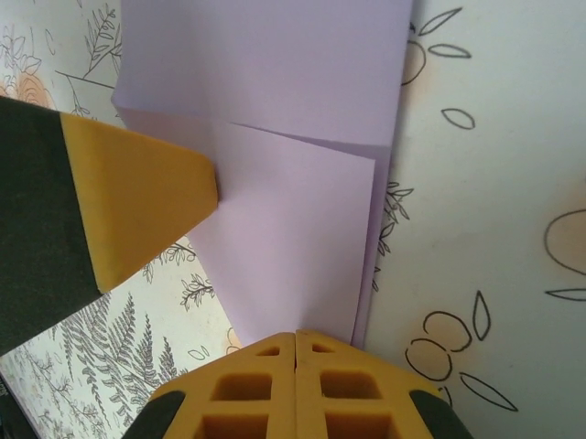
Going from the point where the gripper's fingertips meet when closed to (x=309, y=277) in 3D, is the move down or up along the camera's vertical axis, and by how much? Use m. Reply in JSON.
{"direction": "up", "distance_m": 0.020}

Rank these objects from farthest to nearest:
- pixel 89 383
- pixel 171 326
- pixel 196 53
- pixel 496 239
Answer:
pixel 89 383 → pixel 171 326 → pixel 196 53 → pixel 496 239

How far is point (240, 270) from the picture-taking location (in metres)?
0.101

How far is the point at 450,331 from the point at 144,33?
0.116 metres

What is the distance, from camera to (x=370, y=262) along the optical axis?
7.8cm

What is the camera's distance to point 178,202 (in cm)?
8.6

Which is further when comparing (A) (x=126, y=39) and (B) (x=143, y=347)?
(B) (x=143, y=347)

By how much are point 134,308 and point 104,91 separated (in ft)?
0.280

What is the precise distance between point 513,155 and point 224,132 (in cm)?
6.6

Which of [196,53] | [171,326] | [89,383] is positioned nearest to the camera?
[196,53]

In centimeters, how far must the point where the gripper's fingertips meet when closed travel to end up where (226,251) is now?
3.3

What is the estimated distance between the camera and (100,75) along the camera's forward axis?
5.09 inches

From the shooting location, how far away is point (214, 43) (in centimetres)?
9.2

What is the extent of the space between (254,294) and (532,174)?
71 millimetres

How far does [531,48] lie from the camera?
0.178ft

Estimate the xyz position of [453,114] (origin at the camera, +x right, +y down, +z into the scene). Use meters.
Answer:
(0.028, -0.018, 0.063)

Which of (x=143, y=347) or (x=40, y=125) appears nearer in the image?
(x=40, y=125)

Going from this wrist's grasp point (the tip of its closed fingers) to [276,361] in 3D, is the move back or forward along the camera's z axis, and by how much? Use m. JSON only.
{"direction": "back", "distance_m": 0.019}

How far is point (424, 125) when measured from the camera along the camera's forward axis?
0.066m

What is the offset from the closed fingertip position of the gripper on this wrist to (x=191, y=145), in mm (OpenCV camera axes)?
(-30, -55, 11)

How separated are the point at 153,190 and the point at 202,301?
5.1 cm

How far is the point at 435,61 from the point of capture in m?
0.063

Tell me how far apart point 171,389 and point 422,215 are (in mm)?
57

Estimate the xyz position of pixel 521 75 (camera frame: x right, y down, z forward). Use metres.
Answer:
(0.035, -0.022, 0.056)

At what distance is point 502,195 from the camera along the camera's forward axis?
60mm

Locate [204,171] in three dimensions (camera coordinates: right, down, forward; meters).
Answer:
(-0.023, -0.012, 0.095)

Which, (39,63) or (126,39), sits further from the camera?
(39,63)
